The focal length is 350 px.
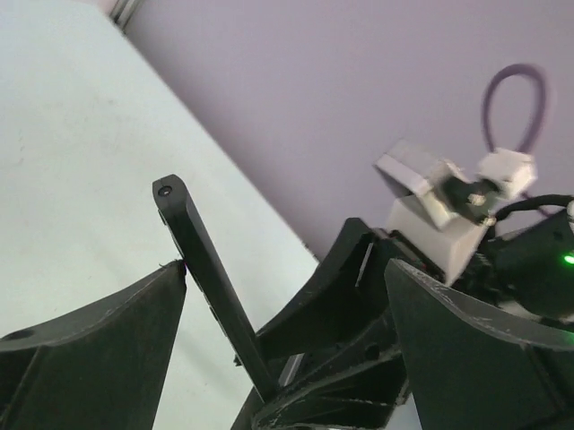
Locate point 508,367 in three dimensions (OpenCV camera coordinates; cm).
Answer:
(4.4, 3.0, 6.9)

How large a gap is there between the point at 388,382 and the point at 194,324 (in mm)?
309

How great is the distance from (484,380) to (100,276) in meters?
0.406

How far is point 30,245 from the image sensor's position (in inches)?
13.99

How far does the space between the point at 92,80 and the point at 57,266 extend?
1.159 feet

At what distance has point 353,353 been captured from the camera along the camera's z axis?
19.2cm

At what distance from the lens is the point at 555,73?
1.842ft

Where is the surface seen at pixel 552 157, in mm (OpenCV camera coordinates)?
(459, -106, 606)

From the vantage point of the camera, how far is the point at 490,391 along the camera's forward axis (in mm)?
76

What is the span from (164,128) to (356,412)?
22.72 inches

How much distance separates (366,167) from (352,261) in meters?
0.521

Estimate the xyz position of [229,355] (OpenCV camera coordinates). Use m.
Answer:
(-0.080, 0.181, 0.459)

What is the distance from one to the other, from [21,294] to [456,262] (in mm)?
372

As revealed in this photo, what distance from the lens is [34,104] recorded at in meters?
0.458

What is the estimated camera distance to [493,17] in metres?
0.561

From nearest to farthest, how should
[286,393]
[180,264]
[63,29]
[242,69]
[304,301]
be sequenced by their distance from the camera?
[180,264] < [286,393] < [304,301] < [63,29] < [242,69]

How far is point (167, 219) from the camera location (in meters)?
0.134

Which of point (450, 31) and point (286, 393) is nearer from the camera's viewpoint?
point (286, 393)

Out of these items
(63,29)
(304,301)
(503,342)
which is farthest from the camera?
(63,29)

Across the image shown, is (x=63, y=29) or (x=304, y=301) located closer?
(x=304, y=301)

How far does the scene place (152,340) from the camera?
0.400 ft

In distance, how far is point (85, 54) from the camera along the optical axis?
1.940 ft

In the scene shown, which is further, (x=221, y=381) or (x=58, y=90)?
(x=58, y=90)
